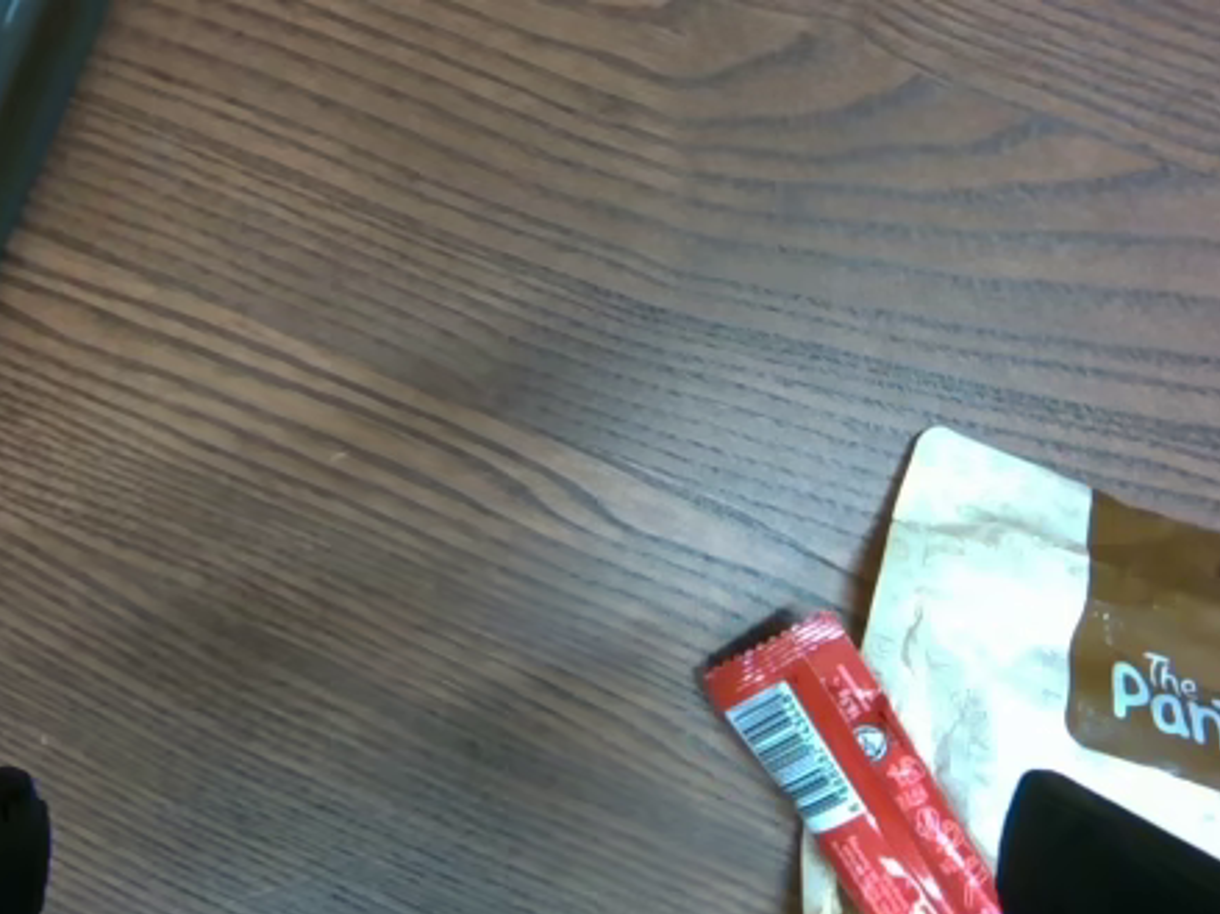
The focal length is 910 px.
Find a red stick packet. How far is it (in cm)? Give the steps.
Position in the image: (796, 693)
Opposite edges: (826, 855), (935, 789)
Size in pixels = √((935 − 826)² + (855 − 789)²) = 127 px
Real size ≈ 2.8 cm
Distance from the camera = focal length × real size / size in pixels = 910 × 2.8 / 127 = 20.1 cm
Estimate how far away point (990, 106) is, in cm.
22.7
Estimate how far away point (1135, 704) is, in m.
0.195
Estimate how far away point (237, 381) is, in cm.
22.7
